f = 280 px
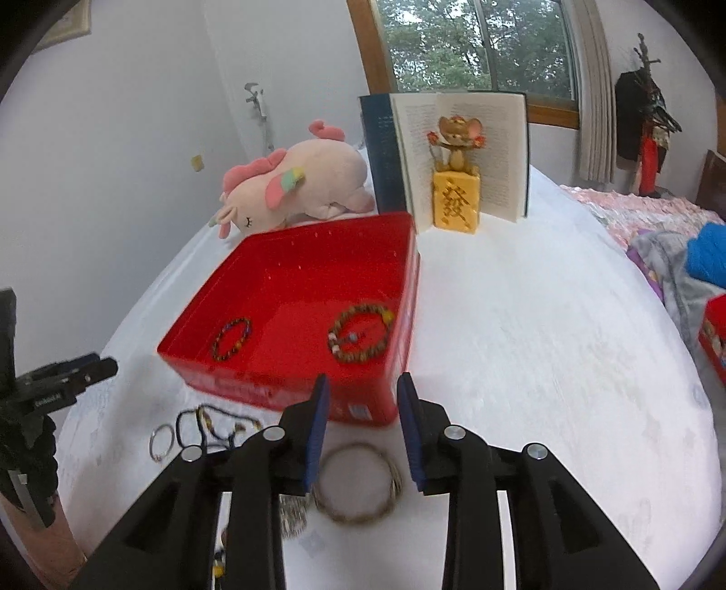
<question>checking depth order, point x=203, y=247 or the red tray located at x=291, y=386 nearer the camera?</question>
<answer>Out of point x=203, y=247 and the red tray located at x=291, y=386, closest to the camera is the red tray located at x=291, y=386.</answer>
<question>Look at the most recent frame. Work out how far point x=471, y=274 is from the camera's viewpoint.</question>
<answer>Point x=471, y=274 sits 31.4 cm from the camera.</answer>
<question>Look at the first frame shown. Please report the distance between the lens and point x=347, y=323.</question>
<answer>The image puts point x=347, y=323 at a depth of 29.6 cm.</answer>
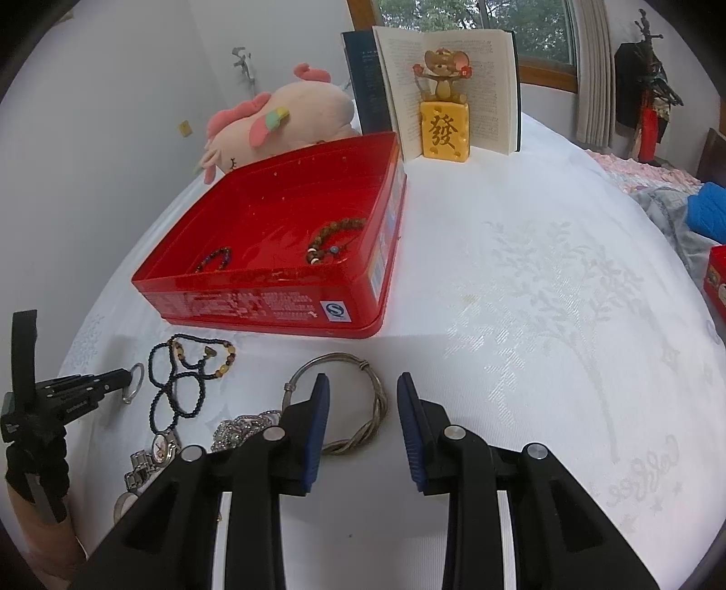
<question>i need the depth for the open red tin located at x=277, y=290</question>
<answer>The open red tin located at x=277, y=290 appears at a camera distance of 16.4 cm.</answer>
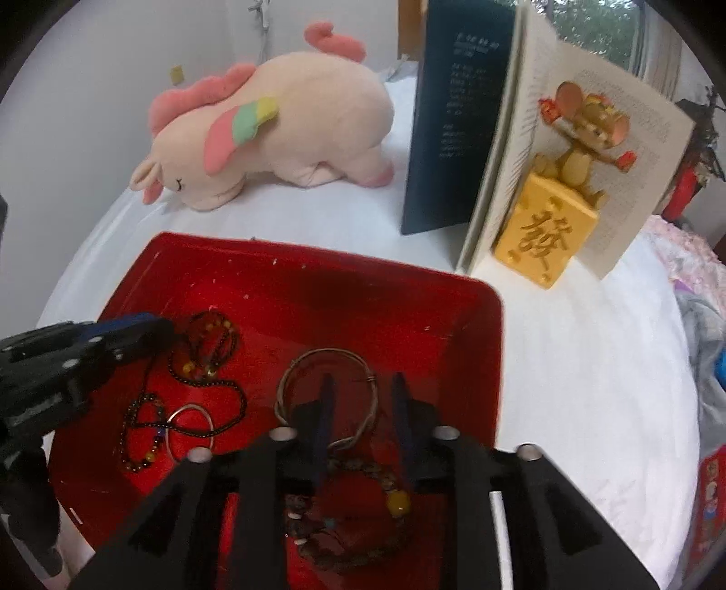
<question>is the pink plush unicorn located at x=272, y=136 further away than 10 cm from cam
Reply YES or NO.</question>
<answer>YES</answer>
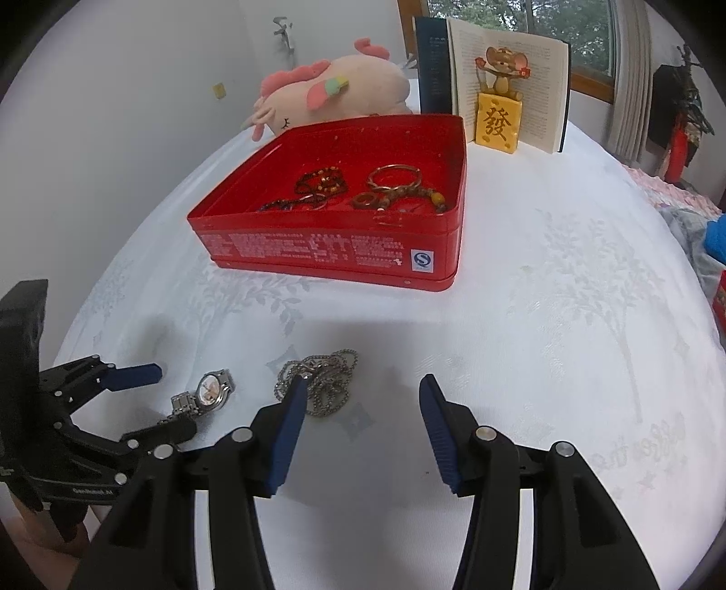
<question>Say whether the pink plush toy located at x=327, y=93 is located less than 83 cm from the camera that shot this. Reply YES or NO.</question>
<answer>YES</answer>
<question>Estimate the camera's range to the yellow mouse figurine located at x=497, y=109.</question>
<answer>From the lens, the yellow mouse figurine located at x=497, y=109 is about 29.4 cm away.</answer>
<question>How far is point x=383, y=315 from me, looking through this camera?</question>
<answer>The scene depth at point x=383, y=315 is 19.7 cm.</answer>
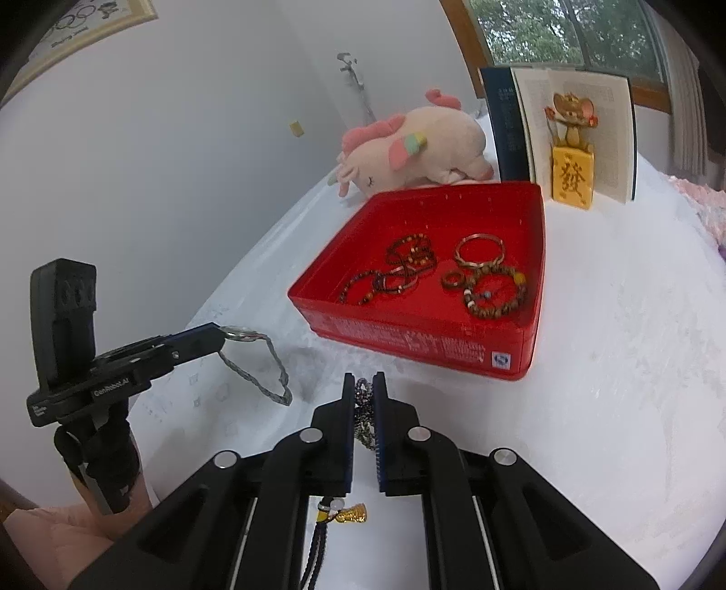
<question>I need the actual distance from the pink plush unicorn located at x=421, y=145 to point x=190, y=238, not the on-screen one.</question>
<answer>A straight line from the pink plush unicorn located at x=421, y=145 to point x=190, y=238 would be 105.6 cm long.</answer>
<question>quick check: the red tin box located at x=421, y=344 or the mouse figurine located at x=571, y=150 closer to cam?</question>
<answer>Looking at the red tin box located at x=421, y=344 and the mouse figurine located at x=571, y=150, the camera sits closer to the red tin box.</answer>
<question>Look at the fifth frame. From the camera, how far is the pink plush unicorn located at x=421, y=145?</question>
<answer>Measured from the camera, the pink plush unicorn located at x=421, y=145 is 41.4 cm away.</answer>
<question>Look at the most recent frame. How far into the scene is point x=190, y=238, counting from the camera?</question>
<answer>The image puts point x=190, y=238 at a depth of 103.1 cm.</answer>
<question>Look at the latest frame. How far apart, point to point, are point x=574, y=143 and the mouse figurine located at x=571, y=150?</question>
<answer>From point x=574, y=143 to the mouse figurine located at x=571, y=150 it is 1.3 cm.</answer>
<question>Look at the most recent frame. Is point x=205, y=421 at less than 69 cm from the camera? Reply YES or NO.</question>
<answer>YES</answer>
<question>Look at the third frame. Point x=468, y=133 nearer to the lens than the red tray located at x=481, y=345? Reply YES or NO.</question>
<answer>NO</answer>
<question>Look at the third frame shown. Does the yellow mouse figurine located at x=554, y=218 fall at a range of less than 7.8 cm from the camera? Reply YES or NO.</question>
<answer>NO</answer>
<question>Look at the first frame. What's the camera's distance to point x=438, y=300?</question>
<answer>The distance between the camera and point x=438, y=300 comes out to 29.4 cm.</answer>
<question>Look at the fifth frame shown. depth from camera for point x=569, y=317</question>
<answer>Point x=569, y=317 sits 21.1 cm from the camera.</answer>
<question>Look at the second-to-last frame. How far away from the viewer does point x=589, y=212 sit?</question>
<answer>The camera sees point x=589, y=212 at a depth of 22.6 cm.</answer>
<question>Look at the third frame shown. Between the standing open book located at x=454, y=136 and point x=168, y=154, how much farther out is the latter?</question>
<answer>From the viewpoint, point x=168, y=154 is farther than the standing open book located at x=454, y=136 by approximately 3.3 cm.</answer>
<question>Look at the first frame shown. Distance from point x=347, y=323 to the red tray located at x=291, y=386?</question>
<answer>The red tray located at x=291, y=386 and point x=347, y=323 sit about 12.2 cm from each other.</answer>
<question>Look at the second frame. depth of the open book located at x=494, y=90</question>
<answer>The camera sees the open book located at x=494, y=90 at a depth of 26.5 cm.</answer>
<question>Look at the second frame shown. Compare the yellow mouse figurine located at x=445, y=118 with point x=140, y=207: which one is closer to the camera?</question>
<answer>Measured from the camera, the closer of the yellow mouse figurine located at x=445, y=118 and point x=140, y=207 is the yellow mouse figurine located at x=445, y=118.</answer>
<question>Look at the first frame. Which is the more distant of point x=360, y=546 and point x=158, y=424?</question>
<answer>Of point x=360, y=546 and point x=158, y=424, the more distant from the viewpoint is point x=158, y=424.</answer>
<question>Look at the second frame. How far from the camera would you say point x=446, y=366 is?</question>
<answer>The z-distance from the camera to point x=446, y=366 is 16.1 cm.</answer>
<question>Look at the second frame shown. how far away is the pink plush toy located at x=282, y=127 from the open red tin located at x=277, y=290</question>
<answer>In the real scene, the open red tin located at x=277, y=290 and the pink plush toy located at x=282, y=127 are separated by 37.3 cm, point to point.</answer>
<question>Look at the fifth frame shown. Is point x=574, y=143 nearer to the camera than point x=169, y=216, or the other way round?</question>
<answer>Weighing point x=169, y=216 against point x=574, y=143 for camera distance, the nearer is point x=574, y=143.</answer>
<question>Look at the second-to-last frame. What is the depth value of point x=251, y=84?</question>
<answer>The distance between the camera and point x=251, y=84 comes out to 124.9 cm.</answer>
